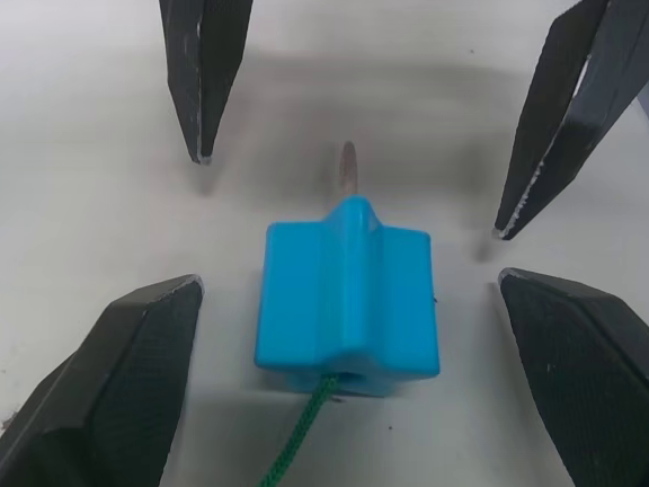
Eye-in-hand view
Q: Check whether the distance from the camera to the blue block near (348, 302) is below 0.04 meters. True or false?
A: false
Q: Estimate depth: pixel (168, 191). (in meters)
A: Pixel (168, 191) sits 0.116 meters from the camera.
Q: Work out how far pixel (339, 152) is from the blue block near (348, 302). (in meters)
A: The vector from pixel (339, 152) to the blue block near (348, 302) has a length of 0.059 meters.
